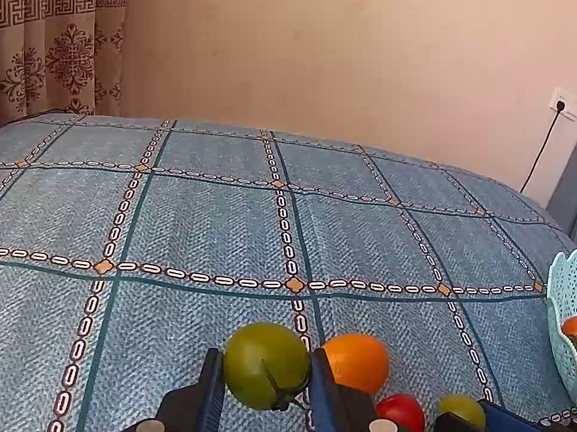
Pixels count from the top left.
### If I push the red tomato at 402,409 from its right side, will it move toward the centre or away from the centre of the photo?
toward the centre

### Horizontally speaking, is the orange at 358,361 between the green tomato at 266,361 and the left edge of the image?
no

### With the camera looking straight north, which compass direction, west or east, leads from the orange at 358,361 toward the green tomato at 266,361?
west

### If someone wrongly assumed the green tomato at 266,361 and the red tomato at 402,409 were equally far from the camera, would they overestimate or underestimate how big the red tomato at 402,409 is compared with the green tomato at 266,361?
underestimate

